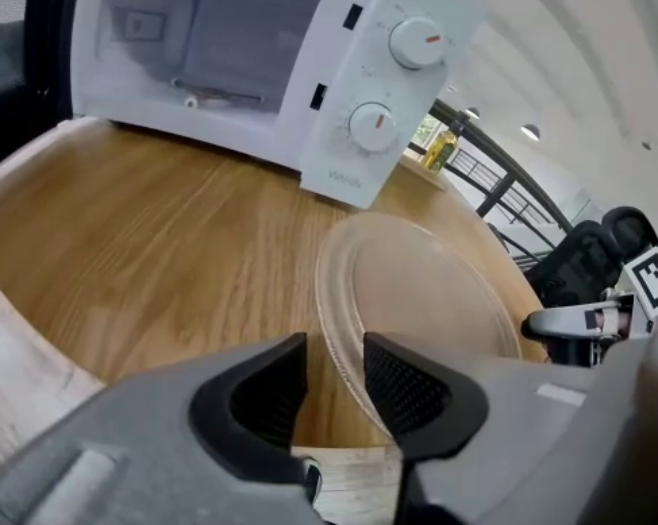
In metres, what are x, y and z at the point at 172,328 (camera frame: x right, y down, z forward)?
(-0.080, 0.036, 0.090)

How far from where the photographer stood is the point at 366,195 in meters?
0.197

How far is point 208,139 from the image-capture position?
0.177 m

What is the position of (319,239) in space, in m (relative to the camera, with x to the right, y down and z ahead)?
(-0.008, -0.020, 0.179)

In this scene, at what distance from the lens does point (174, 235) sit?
0.399 ft

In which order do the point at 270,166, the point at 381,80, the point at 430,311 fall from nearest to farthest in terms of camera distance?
the point at 381,80 < the point at 430,311 < the point at 270,166

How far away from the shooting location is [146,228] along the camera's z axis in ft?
0.374

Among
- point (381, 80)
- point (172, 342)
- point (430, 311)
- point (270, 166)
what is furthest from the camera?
point (270, 166)

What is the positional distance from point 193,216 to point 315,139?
12.1cm

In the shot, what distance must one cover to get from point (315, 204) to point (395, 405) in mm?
187

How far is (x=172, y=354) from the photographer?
8.3cm

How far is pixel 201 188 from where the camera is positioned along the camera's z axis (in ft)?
0.522

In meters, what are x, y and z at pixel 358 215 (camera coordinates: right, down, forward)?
(0.034, -0.055, 0.229)

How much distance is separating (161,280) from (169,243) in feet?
0.095

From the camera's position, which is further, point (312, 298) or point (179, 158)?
point (179, 158)

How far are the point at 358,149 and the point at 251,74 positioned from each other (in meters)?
0.352

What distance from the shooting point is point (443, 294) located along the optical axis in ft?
0.627

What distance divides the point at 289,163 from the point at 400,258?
156 millimetres

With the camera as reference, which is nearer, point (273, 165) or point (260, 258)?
point (260, 258)

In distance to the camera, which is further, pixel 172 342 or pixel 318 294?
pixel 318 294

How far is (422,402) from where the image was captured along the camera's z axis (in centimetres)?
7.0

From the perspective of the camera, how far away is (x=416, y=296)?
17.6 centimetres

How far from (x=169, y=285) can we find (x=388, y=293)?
0.156 m
